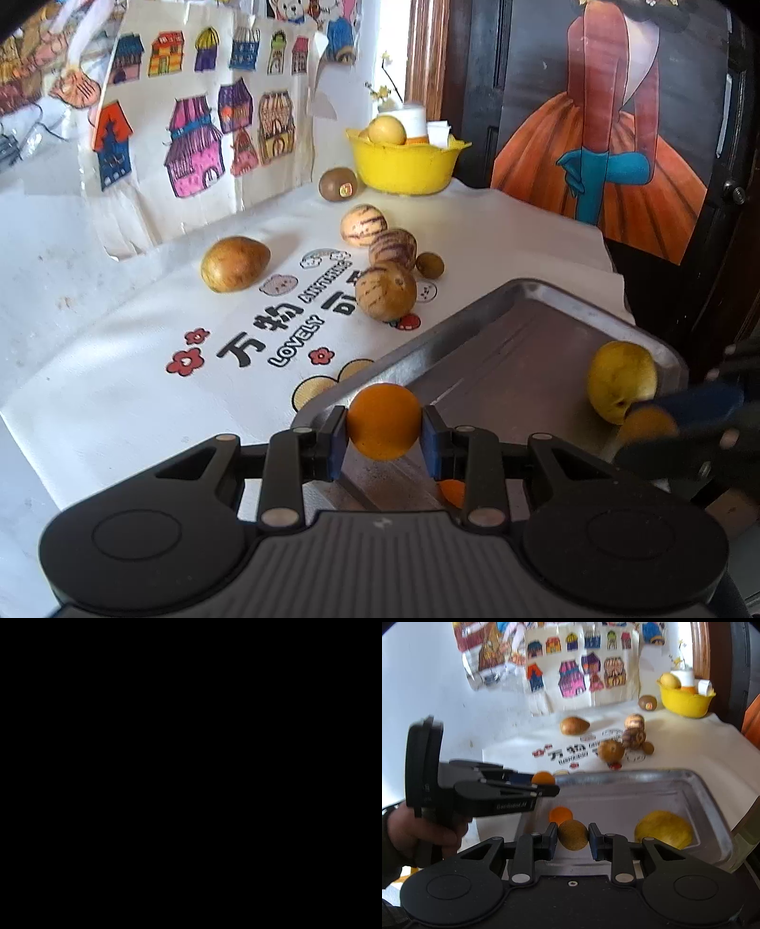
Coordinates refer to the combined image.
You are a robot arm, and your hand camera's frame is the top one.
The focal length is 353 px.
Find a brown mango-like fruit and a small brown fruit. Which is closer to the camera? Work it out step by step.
Brown mango-like fruit: pixel (234, 265), depth ≈ 28.7 cm
Small brown fruit: pixel (431, 265), depth ≈ 34.7 cm
Depths: 28.7 < 34.7
Closer: brown mango-like fruit
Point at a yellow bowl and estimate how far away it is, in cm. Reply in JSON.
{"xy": [404, 164], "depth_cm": 50.5}
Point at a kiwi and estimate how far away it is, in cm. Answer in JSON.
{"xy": [339, 184], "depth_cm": 50.8}
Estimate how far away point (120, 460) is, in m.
0.164
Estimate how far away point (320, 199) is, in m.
0.534
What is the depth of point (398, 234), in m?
0.329
